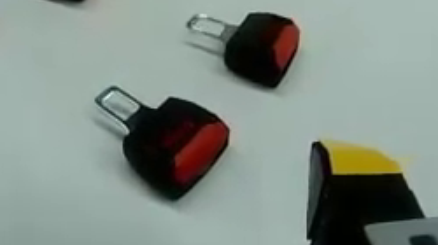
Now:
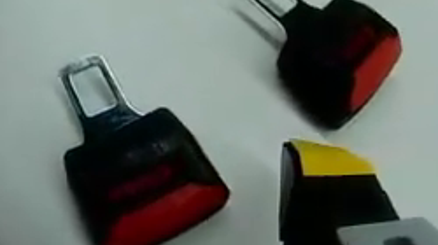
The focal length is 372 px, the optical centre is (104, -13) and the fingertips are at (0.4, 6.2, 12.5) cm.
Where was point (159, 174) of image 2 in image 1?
[187, 127]
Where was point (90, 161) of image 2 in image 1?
[141, 134]
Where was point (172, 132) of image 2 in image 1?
[183, 105]
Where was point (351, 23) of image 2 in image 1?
[261, 21]
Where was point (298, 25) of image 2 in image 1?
[230, 34]
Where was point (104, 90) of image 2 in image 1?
[128, 100]
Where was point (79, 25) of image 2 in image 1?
[82, 78]
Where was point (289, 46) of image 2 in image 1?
[228, 48]
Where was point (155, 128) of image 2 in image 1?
[171, 108]
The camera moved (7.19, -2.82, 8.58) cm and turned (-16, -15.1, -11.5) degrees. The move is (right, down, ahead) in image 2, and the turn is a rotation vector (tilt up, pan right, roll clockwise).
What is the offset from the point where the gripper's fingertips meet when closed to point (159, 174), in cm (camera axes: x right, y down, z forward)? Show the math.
Match in image 1: (187, 127)
Lens distortion: large, but it has little effect on this depth
Without the rotation = (187, 127) rotated by (16, 15.1, 11.5) degrees = (268, 48)
Shift in y = 48 - 174 = -126 px
Pixels from centre = 48 - (-13) = 61 px
Depth = (focal length · move down - pixels from centre · move ahead) / shift = (372 · (-2.82) - 61 · 8.58) / (-126) = (-1049.04 - 523.38) / (-126) = -1572.42 / (-126) = 12.5 cm
Right of the camera ≈ 2.0 cm
Down from the camera ≈ 7.0 cm
Offset = (right, down, depth) - fingertips = (2.0, 7.0, 12.5) - (0.4, 6.2, 12.5) = (1.6, 0.8, 0.0) cm
Between the fingers? yes
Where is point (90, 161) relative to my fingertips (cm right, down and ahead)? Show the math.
Match in image 1: (141, 134)
Lens distortion: large, but it has little effect on this depth
Without the rotation = (141, 134) rotated by (16, 15.1, 11.5) degrees = (218, 42)
Shift in x = 218 - 90 = 128 px
Pixels from centre = 218 - 104 = 114 px
Depth = (focal length · move right - pixels from centre · move ahead) / shift = (372 · 7.19 - 114 · 8.58) / 128 = (2674.68 - 978.12) / 128 = 1696.56 / 128 = 13.3 cm
Right of the camera ≈ -0.6 cm
Down from the camera ≈ 6.8 cm
Offset = (right, down, depth) - fingertips = (-0.6, 6.8, 13.3) - (0.4, 6.2, 12.5) = (-1.0, 0.6, 0.8) cm
Between the fingers? maybe
